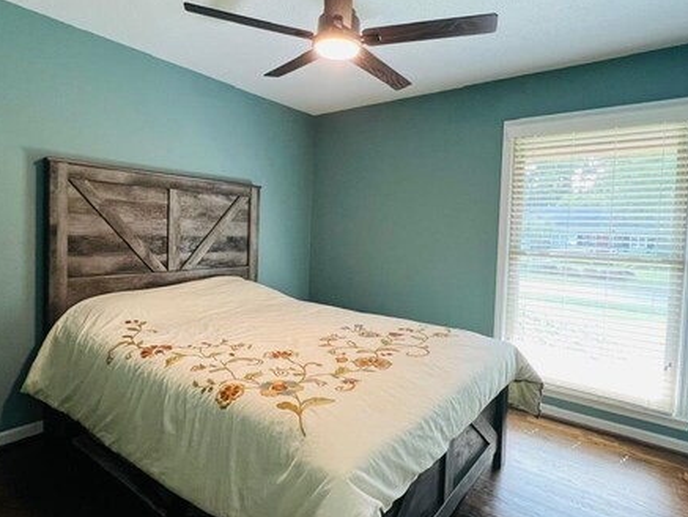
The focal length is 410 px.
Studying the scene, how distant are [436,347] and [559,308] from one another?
1.43m

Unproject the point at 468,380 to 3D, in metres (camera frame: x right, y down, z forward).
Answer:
(0.54, 0.54, 1.86)

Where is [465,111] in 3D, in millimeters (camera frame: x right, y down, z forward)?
(980, -1220, 3383)

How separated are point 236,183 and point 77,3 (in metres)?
1.60

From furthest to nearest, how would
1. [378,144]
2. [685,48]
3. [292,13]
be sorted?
[378,144]
[685,48]
[292,13]

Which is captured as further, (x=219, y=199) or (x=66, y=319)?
(x=219, y=199)

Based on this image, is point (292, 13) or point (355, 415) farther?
point (292, 13)

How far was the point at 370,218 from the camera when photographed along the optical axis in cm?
393

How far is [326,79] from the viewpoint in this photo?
10.6 feet

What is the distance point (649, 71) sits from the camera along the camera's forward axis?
271 centimetres

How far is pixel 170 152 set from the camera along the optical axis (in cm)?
297

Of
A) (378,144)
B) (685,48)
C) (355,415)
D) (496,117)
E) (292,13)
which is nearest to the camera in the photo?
(355,415)

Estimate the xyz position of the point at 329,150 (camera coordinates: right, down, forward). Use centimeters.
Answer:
(-17, -113, 420)

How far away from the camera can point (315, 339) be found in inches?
87.6

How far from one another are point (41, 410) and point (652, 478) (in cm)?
360

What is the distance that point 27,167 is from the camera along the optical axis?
89.0 inches

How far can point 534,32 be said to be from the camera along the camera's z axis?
2.46 metres

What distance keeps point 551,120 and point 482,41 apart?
843 millimetres

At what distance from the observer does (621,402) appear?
2.87 metres

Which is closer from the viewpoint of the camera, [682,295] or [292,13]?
[292,13]

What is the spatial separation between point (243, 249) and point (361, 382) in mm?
2152

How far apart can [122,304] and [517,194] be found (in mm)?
2880

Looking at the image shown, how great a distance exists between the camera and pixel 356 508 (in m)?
1.15
